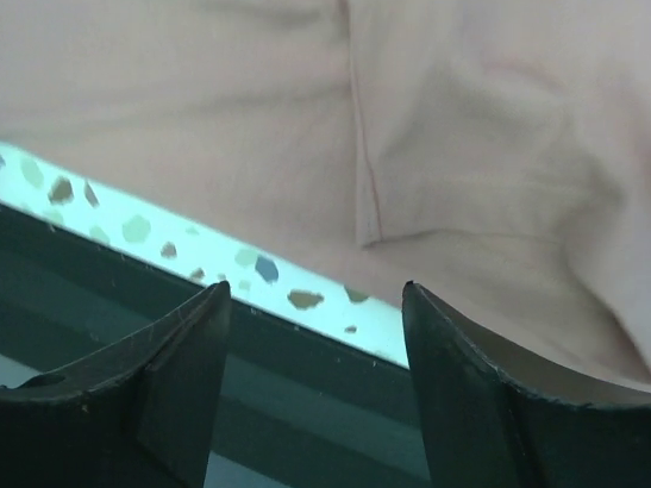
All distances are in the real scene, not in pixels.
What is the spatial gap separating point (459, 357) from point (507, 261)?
14.1 centimetres

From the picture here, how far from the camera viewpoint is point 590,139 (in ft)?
0.628

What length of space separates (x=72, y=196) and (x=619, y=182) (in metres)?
0.275

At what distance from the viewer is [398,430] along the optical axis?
0.264m

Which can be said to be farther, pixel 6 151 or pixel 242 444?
pixel 242 444

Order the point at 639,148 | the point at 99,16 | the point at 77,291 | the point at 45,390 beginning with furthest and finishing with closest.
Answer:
the point at 77,291 > the point at 99,16 > the point at 639,148 > the point at 45,390

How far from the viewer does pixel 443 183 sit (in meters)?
0.212

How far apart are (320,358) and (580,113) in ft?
0.566

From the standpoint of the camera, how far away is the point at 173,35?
8.46 inches

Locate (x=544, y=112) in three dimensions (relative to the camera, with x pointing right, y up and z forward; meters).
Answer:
(0.090, 0.054, 0.192)

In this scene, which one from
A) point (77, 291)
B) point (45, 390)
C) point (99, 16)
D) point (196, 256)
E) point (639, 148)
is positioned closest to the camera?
point (45, 390)

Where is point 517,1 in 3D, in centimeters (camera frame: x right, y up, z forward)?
(7.4, 9.4, 18.0)

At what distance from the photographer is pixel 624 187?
0.195 meters

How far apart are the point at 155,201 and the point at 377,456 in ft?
0.628

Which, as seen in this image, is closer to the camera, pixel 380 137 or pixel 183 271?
pixel 380 137

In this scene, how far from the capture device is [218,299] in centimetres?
13.0

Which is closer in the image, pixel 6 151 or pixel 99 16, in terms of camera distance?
pixel 99 16

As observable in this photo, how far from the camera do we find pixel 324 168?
0.222m

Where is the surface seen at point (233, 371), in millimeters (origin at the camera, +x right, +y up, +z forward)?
(-54, -75, 276)

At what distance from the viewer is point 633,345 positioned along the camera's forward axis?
0.716 feet

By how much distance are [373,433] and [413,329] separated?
6.27 inches

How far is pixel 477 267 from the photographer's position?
0.728ft

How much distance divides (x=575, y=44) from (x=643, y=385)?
0.161 meters
